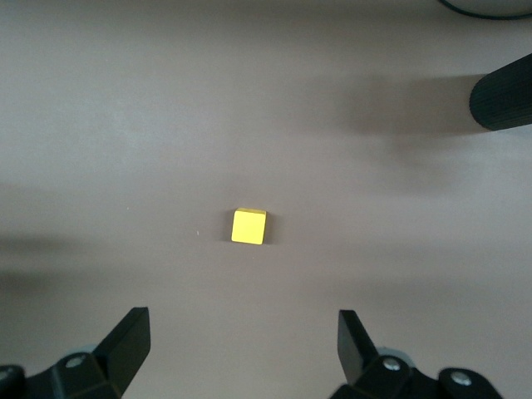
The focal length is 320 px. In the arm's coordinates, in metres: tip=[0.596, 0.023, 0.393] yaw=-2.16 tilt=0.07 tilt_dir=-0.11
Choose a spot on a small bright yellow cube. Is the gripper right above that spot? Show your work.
Small bright yellow cube: pixel (250, 220)
Going straight down, the gripper lands at: (267, 222)
Gap right in the picture ≈ -0.025 m
Gap up in the picture ≈ 0.009 m
Picture right, in the arm's axes = (cos(yaw), sin(yaw)) = (cos(-2.16), sin(-2.16)) = (-0.556, -0.831)
Picture up, in the arm's axes = (-sin(yaw), cos(yaw)) = (0.831, -0.556)
Move = gap right × picture right + gap up × picture up = -0.025 × (-0.556, -0.831) + 0.009 × (0.831, -0.556) = (0.021, 0.016) m
New position = tip + move = (0.596, 0.023) + (0.021, 0.016) = (0.617, 0.039) m
Distance to move = √(0.021² + 0.016²) = 0.026 m
Lined up (within 0.02 m)? 0.026 ≥ 0.02, so no
